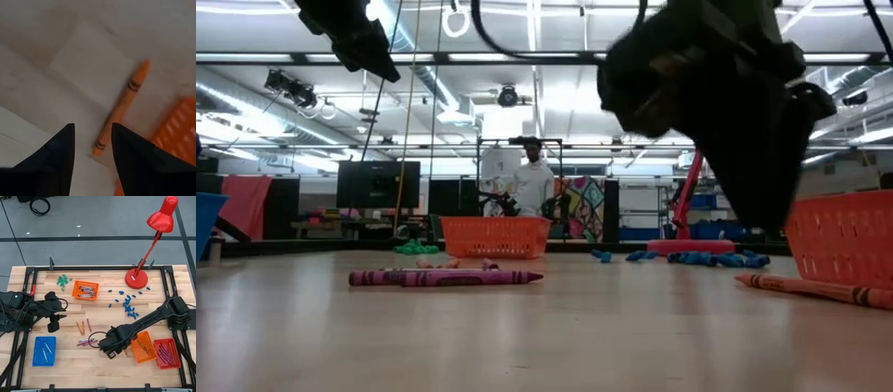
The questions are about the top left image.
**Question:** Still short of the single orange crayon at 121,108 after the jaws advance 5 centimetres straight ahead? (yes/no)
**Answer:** no

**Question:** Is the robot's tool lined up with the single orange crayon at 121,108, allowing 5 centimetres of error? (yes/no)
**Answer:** yes

